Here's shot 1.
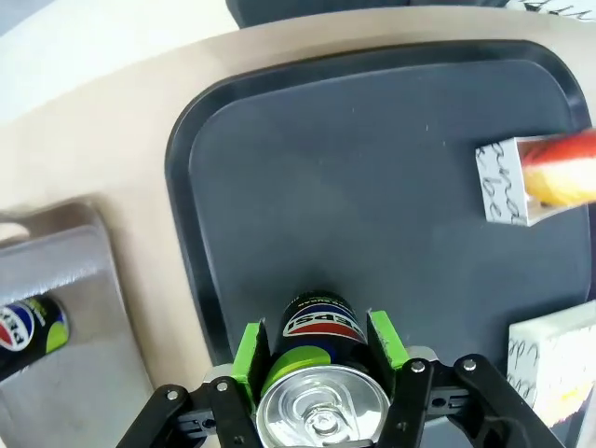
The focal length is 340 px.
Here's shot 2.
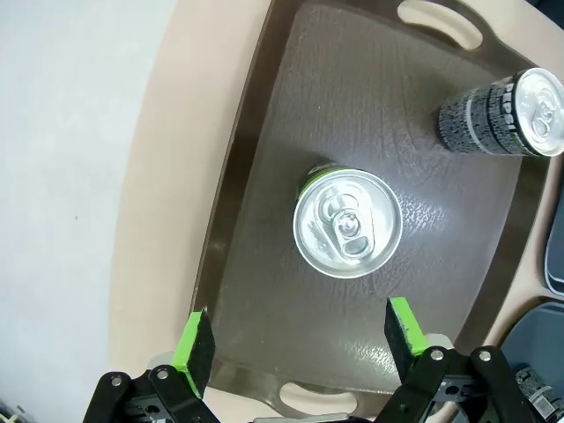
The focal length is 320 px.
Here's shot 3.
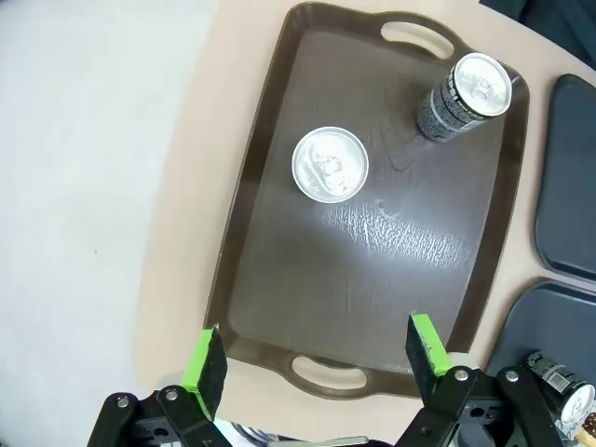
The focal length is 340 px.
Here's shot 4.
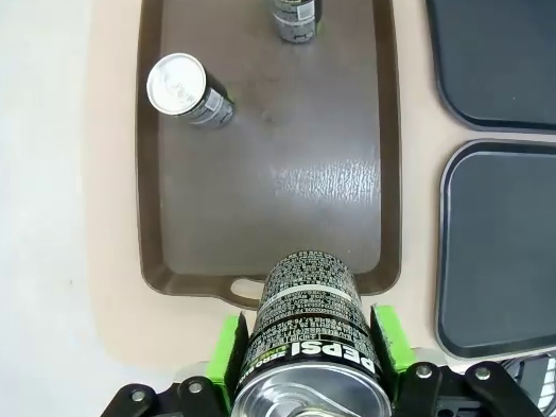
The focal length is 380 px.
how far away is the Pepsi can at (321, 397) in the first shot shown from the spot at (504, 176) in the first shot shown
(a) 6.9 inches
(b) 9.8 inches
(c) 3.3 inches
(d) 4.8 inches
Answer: a
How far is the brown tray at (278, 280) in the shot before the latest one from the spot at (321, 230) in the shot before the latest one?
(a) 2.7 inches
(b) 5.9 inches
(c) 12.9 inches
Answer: a
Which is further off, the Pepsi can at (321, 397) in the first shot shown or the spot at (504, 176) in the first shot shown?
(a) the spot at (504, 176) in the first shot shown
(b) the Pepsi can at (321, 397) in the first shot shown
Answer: a
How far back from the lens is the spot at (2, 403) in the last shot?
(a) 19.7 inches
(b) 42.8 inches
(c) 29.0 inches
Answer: a
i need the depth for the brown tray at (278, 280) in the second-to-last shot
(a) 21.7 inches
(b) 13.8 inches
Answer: b
